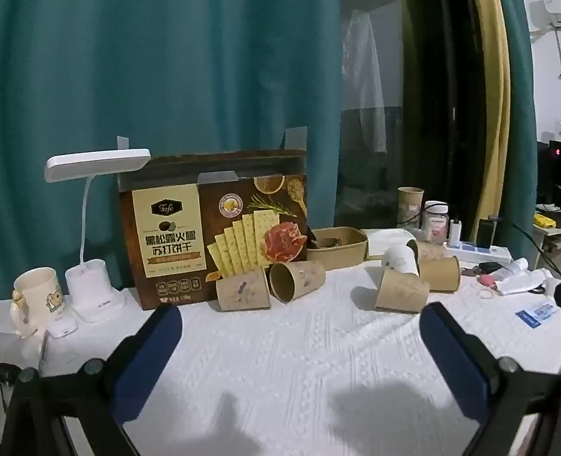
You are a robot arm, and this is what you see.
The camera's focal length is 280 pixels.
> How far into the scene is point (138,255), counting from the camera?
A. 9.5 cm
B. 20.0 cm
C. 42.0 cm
C
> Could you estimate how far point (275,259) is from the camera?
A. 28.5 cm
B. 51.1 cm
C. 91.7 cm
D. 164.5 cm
B
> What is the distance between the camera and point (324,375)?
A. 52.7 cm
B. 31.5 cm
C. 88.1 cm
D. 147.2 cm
B
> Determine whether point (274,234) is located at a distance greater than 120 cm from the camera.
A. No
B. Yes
A
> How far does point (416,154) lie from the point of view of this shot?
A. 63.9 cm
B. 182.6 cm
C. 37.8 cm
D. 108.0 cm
D
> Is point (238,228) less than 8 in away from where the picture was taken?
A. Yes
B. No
B
